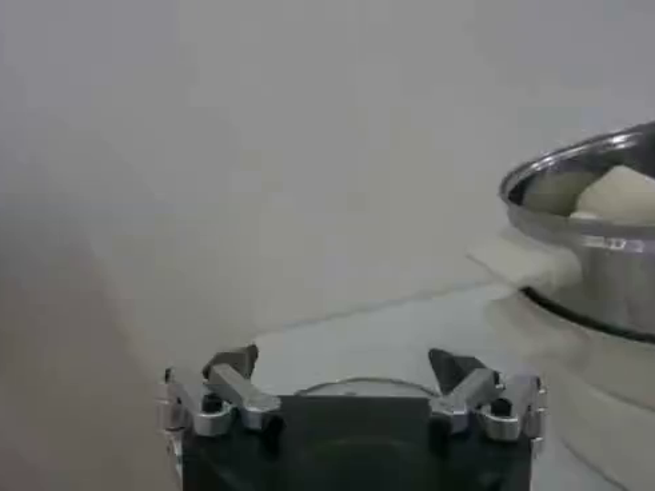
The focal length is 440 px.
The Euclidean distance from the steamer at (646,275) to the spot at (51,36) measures 726 millimeters.
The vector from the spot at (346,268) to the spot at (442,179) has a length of 199 millimeters.
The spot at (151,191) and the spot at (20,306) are 341 millimeters apart.
